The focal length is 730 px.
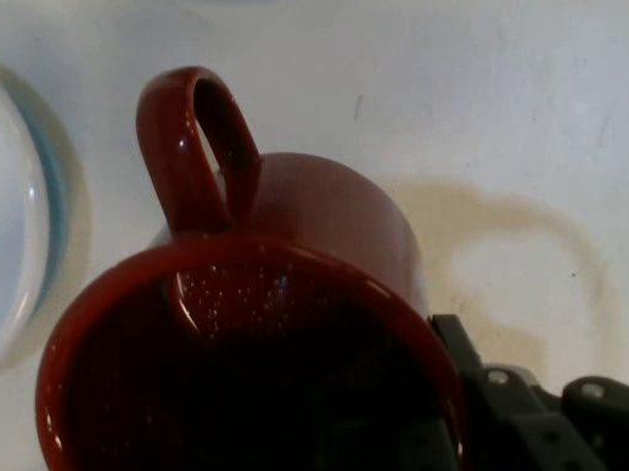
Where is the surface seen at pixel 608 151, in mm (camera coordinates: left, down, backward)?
(-111, -32, -282)

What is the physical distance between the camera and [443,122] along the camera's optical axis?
0.29 m

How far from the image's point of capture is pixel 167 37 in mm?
304

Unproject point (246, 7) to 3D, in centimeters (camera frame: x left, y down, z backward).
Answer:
(2.8, -9.2, -29.8)

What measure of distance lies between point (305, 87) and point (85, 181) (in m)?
0.10

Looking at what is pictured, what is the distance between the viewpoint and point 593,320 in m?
0.29

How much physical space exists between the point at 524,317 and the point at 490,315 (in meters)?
0.01

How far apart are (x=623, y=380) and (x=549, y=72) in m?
0.12

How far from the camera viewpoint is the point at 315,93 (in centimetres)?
29.6

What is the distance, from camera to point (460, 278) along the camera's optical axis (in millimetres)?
294

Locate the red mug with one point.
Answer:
[309,219]

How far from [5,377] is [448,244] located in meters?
0.20

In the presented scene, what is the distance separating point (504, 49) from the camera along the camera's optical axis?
284mm

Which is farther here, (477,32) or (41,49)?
(41,49)

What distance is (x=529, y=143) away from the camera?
286 mm

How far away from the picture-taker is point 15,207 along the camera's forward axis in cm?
31.4
